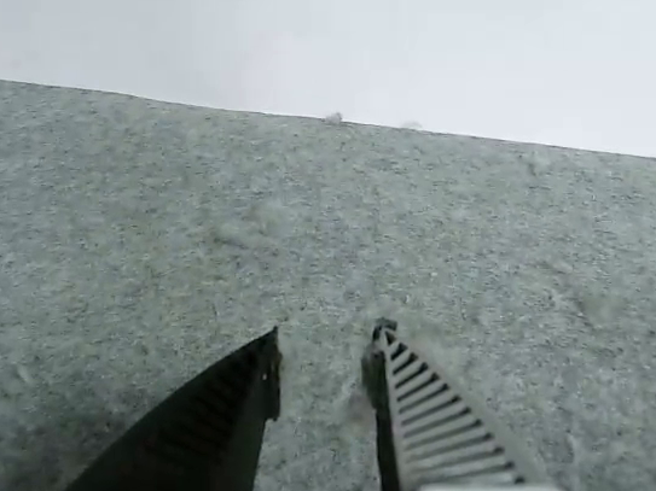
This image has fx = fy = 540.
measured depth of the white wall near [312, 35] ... 40.8cm
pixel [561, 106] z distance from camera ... 42.8cm
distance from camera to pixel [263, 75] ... 42.9cm
